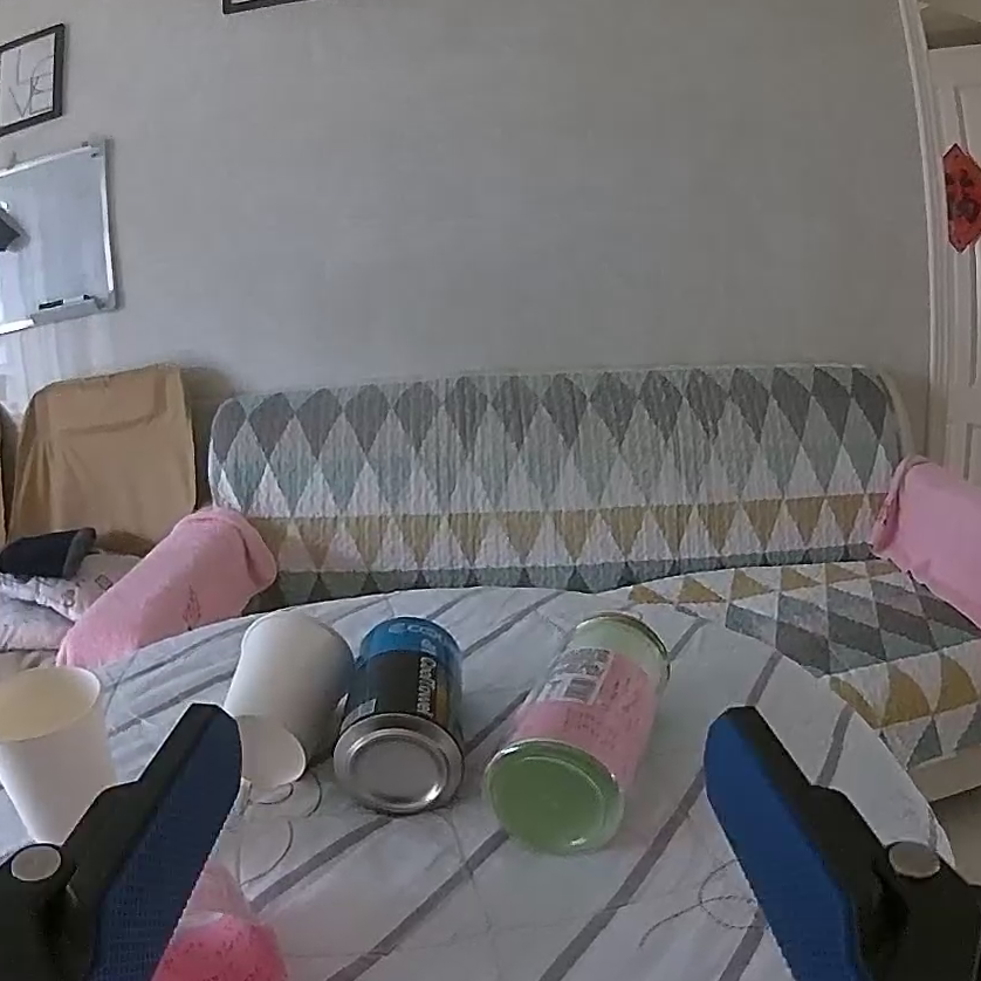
Query: Which direction would be a mistaken instruction for sliding from the pink-green canister at pixel column 563, row 770 over to the pink cup at pixel column 219, row 976 in this image, right or left?
[A] left
[B] right
Result: B
Query: In a mirror-image copy of this photo, is the pink cup at pixel column 219, row 976 to the right or left of the white paper cup at pixel column 43, row 718?
[A] left
[B] right
Result: A
Query: If a flashlight at the white paper cup at pixel column 43, row 718 were aimed straight at the pink-green canister at pixel column 563, row 770, which way across the photo would its beam point, right or left?
[A] left
[B] right
Result: B
